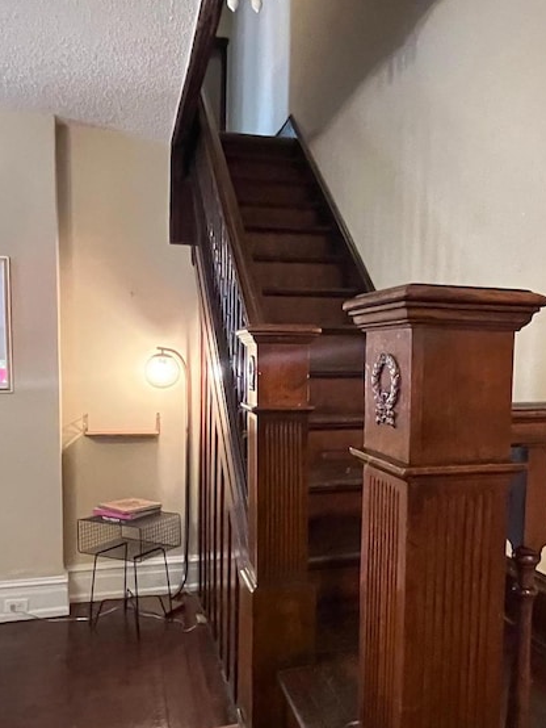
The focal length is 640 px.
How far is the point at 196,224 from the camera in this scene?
3.68 meters

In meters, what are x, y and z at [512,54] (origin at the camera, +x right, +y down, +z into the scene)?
(0.76, -0.97, 2.04)

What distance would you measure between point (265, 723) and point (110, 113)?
9.59ft

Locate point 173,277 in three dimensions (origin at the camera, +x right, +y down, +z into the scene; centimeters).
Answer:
(-57, -49, 377)

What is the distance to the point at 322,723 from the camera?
1419 millimetres

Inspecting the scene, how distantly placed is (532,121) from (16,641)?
311 cm

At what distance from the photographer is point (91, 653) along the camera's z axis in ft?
9.57

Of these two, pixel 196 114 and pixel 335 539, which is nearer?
pixel 335 539

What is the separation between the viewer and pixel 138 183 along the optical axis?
3.73 m

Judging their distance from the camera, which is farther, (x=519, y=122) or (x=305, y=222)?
(x=305, y=222)

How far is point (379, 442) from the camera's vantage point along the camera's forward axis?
3.01 ft

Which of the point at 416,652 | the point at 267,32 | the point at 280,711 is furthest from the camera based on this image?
the point at 267,32

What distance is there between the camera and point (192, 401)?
3755 mm

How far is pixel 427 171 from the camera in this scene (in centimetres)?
259

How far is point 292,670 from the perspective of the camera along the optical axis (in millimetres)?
1637

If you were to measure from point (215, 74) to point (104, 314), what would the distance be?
3495mm

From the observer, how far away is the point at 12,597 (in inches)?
131

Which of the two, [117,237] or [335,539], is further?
[117,237]

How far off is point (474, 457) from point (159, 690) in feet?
7.27

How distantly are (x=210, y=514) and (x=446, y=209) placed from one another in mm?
1597

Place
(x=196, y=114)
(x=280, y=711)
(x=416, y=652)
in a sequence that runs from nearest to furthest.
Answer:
(x=416, y=652)
(x=280, y=711)
(x=196, y=114)

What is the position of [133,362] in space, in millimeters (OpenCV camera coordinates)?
(-799, -5, 3728)

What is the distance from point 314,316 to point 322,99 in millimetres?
1653
